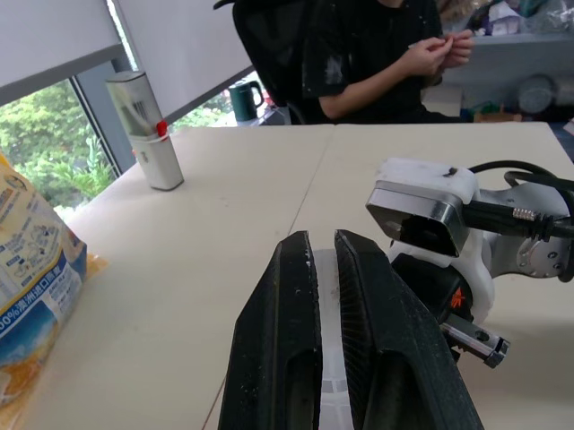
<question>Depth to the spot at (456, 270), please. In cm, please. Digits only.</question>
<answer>19.5</answer>
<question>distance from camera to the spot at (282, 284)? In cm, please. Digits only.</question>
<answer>6.9</answer>
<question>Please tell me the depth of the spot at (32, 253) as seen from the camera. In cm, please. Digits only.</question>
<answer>33.2</answer>
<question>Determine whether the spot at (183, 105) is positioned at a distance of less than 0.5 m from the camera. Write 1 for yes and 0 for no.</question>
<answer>0</answer>
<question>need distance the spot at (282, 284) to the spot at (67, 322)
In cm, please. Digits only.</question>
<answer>42.9</answer>
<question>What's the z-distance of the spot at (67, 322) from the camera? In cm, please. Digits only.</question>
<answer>40.0</answer>
